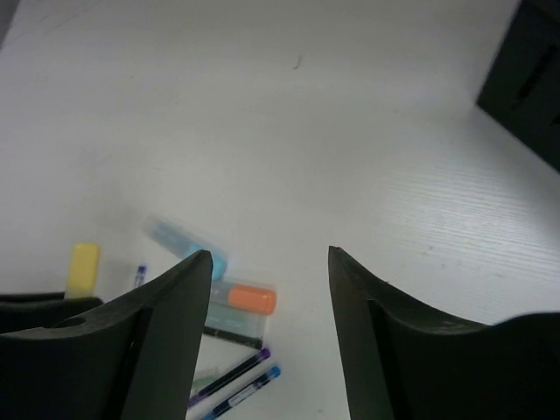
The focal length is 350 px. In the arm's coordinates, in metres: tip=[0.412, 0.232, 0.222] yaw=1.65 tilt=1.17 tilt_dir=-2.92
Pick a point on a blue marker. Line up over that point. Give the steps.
Blue marker: pixel (273, 374)
Spot straight below the gripper: (341, 285)
Gap right in the picture ~ -0.069 m
Gap up in the picture ~ -0.080 m
Picture right, in the arm's axes = (cos(yaw), sin(yaw)) = (cos(1.65), sin(1.65)) = (-0.079, 0.997)
Picture up, in the arm's axes = (-sin(yaw), cos(yaw)) = (-0.997, -0.079)
Move = gap right * picture right + gap up * picture up = -0.069 * (-0.079, 0.997) + (-0.080) * (-0.997, -0.079) = (0.085, -0.062) m
Target = tip + move = (0.412, 0.232) + (0.085, -0.062) = (0.497, 0.170) m
Length of the move = sqrt(0.085**2 + (-0.062)**2) = 0.105 m
Already lined up (within 0.02 m)? 0.105 >= 0.02, so no
